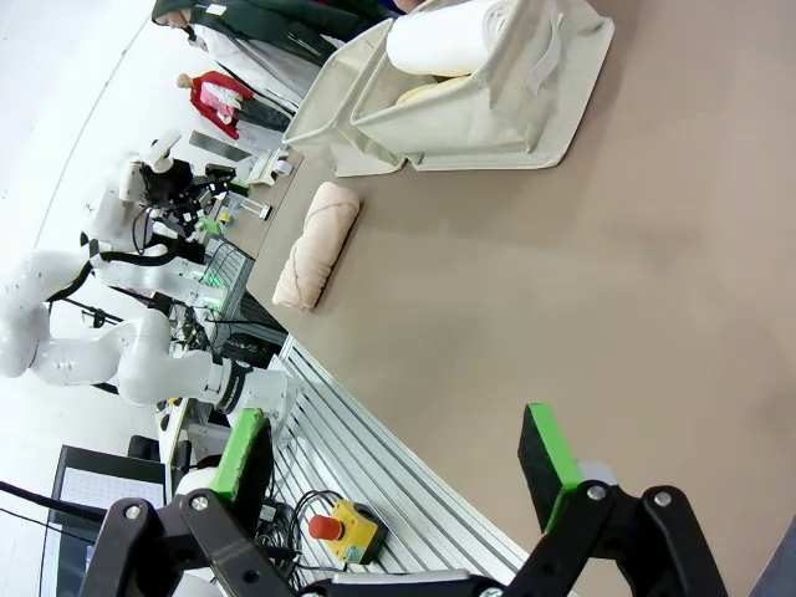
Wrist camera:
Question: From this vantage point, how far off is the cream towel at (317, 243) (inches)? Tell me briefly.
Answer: From the viewpoint of this photo, the cream towel at (317, 243) is 27.3 in away.

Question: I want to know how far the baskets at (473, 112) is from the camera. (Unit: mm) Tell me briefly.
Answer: The baskets at (473, 112) sits 374 mm from the camera.

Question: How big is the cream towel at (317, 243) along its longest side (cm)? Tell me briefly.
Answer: Judging from the image, the cream towel at (317, 243) is about 21.4 cm long.

